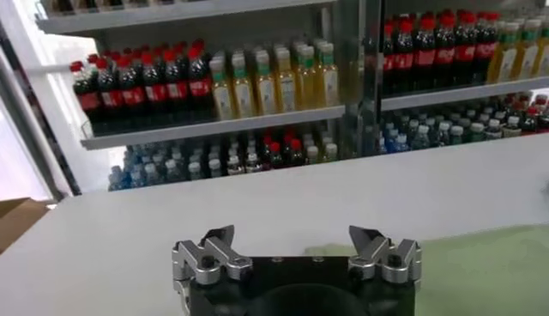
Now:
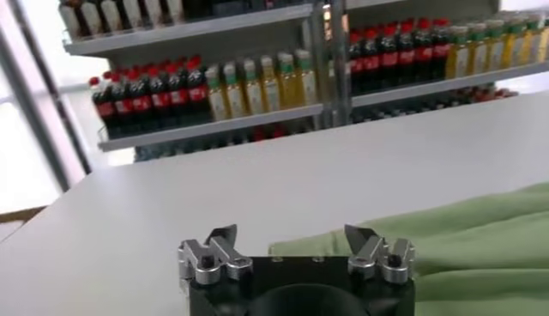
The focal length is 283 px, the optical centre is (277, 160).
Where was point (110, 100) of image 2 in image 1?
[95, 91]
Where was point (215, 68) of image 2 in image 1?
[222, 57]
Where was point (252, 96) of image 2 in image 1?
[264, 93]
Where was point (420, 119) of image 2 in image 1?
[499, 150]
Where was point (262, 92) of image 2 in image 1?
[276, 89]
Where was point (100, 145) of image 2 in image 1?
[84, 142]
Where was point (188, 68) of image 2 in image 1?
[189, 55]
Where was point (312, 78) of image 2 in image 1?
[335, 75]
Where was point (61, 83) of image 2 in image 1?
[42, 63]
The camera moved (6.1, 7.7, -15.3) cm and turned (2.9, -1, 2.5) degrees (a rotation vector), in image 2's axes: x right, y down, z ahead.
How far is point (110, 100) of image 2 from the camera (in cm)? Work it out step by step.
Same point in image 1: (95, 91)
Lens distortion: small
With the camera's turn undone = (95, 91) rotated by (-2.9, 1, -2.5) degrees = (101, 114)
Parallax in y = 114 - 100 = 14 px
Pixels from centre = 114 - 160 = -46 px
Depth = (focal length * move down - pixels from centre * move ahead) / parallax = (283 * 7.7 - (-46) * (-15.3)) / 14 = (2179.1 - 703.8) / 14 = 1475.3 / 14 = 105.4 cm
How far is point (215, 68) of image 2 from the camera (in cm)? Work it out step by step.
Same point in image 1: (222, 57)
Lens distortion: small
With the camera's turn undone = (222, 57) rotated by (-2.9, 1, -2.5) degrees = (224, 76)
Parallax in x = 224 - 215 = 9 px, too small to triangulate
Estimated depth ~ 110.4 cm
